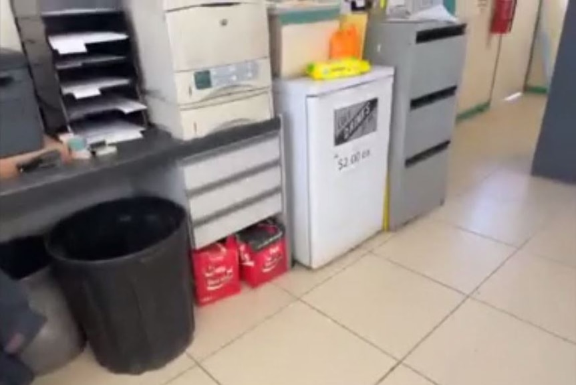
Tell me which of pixel (439,290) and pixel (168,302) is more distant from the lens. Use a full sentence. When pixel (439,290) and pixel (168,302) are compared by camera distance, the farther is pixel (439,290).
Distance of the black trash can seen at (127,280) relative to the trash can rim seen at (115,260), in feet? Use a full sentence. As the crow flies, the trash can rim seen at (115,260) to the black trash can seen at (127,280) is 0.3 feet.
Tell me: pixel (266,329) or the trash can rim seen at (115,260), which is nearer the camera? Use a full sentence. Pixel (266,329) and the trash can rim seen at (115,260) differ in depth, and the closer of them is the trash can rim seen at (115,260).
Quick one: depth of the black trash can seen at (127,280), in feet? Use a full sentence. The z-distance from the camera to the black trash can seen at (127,280) is 7.1 feet.
Compute the depth of pixel (178,131) in camera coordinates. (Unit: feet) Use a full sentence. Seen from the camera, pixel (178,131) lies at a depth of 7.6 feet.
How distant is pixel (178,131) from pixel (439,290), in feet? Tell me briefly. Pixel (439,290) and pixel (178,131) are 4.1 feet apart.
